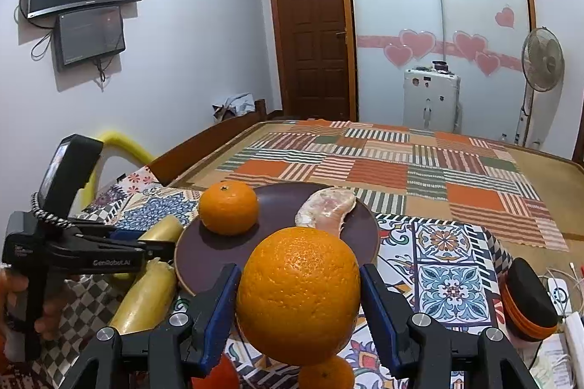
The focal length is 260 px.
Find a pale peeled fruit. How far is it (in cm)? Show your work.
Location: (326, 207)
Edge pixels: (304, 203), (347, 214)
Size in the image = sqrt((347 - 304)^2 + (214 - 203)^2) = 44 px
Physical size: about 4.4 cm
Depth = focal length * physical size / size in the image = 260 * 4.4 / 44 = 26.0 cm
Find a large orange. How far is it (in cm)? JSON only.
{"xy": [299, 294], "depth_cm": 9.1}
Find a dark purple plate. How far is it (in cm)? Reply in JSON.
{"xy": [203, 253], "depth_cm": 24.3}
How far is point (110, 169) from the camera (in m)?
1.13
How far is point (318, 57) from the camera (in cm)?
237.5
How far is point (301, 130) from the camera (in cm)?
120.1
